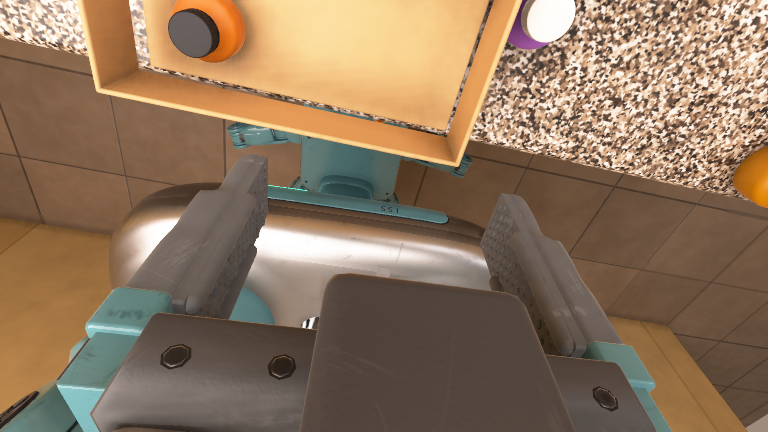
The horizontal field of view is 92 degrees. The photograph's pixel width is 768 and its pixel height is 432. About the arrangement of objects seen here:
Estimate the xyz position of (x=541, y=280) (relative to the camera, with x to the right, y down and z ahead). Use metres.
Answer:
(0.048, 0.020, 0.113)

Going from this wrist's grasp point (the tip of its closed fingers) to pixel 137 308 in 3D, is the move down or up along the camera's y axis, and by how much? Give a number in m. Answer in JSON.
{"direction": "down", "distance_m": 0.025}

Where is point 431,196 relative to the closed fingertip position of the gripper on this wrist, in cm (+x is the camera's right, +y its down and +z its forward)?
(18.4, -7.0, 127.8)

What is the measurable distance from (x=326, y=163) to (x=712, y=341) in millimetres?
2243

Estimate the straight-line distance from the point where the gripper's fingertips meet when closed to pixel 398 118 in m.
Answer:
0.20

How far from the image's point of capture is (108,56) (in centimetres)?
25.3

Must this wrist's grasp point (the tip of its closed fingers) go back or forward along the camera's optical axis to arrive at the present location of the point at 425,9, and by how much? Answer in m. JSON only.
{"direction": "forward", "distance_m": 0.130}

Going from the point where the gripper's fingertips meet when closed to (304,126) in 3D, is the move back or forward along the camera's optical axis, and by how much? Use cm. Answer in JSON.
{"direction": "forward", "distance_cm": 11.7}

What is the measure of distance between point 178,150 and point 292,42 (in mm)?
1218

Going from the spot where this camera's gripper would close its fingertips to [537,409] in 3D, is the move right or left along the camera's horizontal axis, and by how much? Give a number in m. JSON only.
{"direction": "right", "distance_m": 0.019}

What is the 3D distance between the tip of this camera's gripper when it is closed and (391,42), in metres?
0.20

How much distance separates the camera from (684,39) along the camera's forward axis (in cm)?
31.0

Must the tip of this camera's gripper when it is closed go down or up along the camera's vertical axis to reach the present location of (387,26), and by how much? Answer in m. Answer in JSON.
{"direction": "up", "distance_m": 0.145}

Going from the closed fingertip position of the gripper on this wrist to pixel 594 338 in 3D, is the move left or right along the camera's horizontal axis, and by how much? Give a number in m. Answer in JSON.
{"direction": "right", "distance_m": 0.055}

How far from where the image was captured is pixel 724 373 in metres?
2.12

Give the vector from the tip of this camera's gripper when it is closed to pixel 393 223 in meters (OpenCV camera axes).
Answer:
(0.011, 0.013, 0.240)

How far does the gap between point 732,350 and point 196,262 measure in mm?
2799

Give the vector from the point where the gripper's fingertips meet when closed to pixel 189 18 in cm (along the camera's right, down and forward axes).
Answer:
(-12.9, -12.6, 9.0)

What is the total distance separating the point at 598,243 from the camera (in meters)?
1.57

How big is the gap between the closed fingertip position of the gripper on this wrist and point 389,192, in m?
0.96
